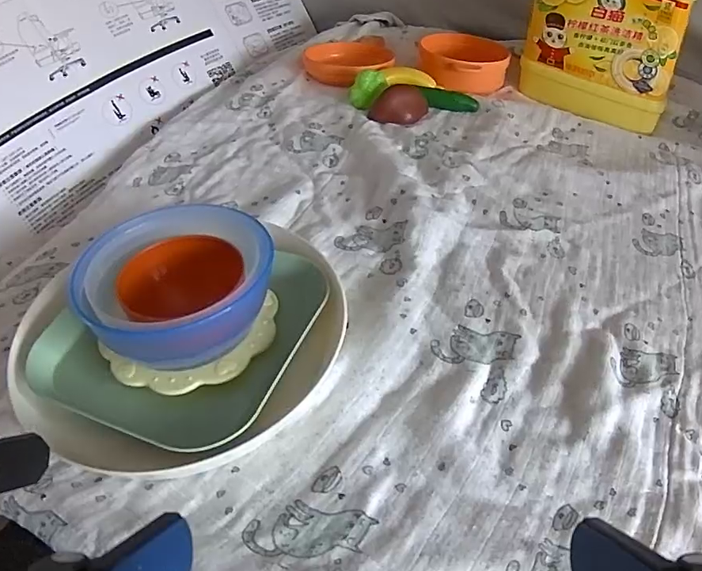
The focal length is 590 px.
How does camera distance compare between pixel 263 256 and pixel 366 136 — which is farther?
pixel 366 136

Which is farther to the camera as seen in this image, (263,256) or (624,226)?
(624,226)

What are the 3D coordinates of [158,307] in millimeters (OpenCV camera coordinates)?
(-98, 9, 289)

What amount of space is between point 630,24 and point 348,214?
1.057 ft

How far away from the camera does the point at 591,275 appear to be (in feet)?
1.177

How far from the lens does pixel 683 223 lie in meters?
0.410

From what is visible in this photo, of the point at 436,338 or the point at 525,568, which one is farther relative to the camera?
the point at 436,338

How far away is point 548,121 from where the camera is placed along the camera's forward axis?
511 millimetres

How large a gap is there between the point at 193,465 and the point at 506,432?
0.147 m

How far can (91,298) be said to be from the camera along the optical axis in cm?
27.0

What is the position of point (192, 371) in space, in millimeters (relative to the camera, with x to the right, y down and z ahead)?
(-77, 40, 277)

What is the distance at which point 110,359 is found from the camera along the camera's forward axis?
0.287 metres

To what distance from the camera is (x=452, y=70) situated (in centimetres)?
53.3

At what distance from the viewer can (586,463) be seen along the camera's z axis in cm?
25.7

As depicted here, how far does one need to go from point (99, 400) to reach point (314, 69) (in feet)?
1.324

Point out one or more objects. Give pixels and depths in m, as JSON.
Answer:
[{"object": "cream round plate", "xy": [41, 412], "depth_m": 0.264}, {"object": "green square plate", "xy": [199, 412], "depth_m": 0.264}, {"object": "orange bowl", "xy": [180, 289], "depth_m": 0.300}, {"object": "pale yellow flower-shaped mat", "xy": [168, 376], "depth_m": 0.276}, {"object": "blue bowl", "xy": [168, 333], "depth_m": 0.249}, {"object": "yellow detergent bottle", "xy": [611, 16], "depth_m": 0.460}]

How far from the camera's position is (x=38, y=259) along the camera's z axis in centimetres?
38.7

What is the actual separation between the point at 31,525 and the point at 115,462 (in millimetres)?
51
